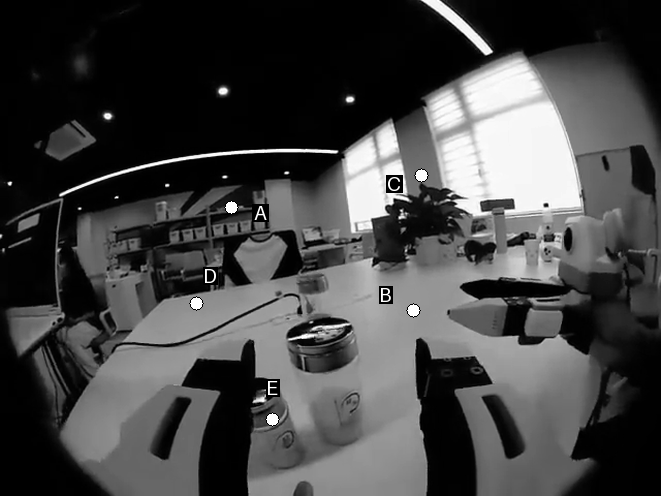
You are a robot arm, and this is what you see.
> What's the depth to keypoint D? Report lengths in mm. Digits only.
717
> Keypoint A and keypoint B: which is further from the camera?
keypoint A
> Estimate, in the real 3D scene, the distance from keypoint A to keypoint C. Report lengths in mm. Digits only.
4222
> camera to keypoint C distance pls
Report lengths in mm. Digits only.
2711
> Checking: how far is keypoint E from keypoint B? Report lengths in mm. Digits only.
410
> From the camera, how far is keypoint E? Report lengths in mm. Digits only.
113
